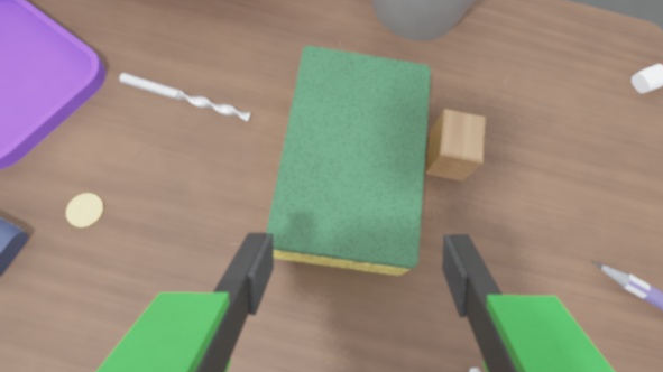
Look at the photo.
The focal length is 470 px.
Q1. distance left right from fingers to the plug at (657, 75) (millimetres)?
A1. right by 201

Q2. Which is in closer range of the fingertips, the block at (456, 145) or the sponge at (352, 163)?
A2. sponge

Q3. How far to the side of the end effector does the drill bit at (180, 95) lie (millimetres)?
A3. left by 107

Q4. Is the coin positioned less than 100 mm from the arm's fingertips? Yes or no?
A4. No.

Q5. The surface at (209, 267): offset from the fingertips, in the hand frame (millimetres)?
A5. left by 79; down by 44; forward by 74

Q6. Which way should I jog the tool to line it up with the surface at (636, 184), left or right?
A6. right

